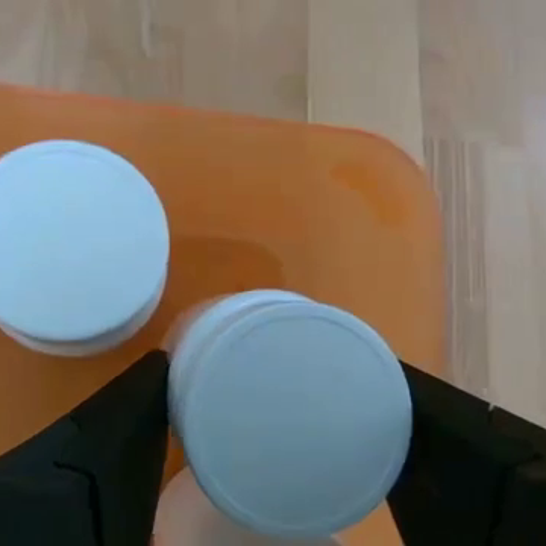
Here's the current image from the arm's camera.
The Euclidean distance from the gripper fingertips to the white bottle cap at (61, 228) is 0.054 m.
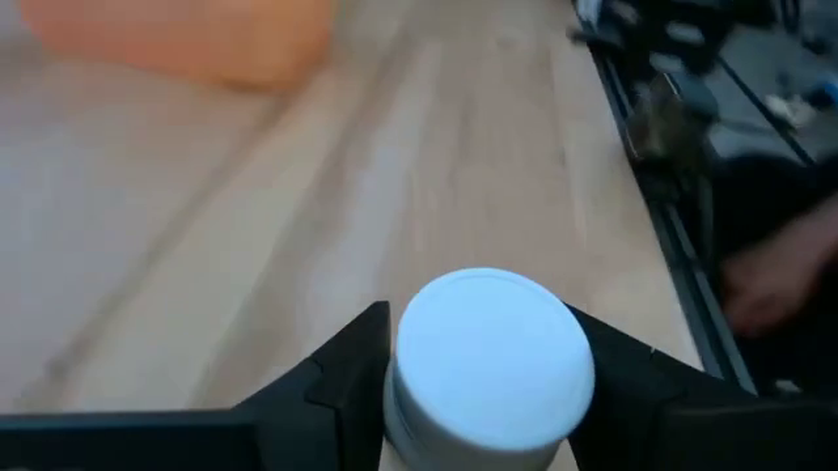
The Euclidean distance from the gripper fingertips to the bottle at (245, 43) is 0.225 m.
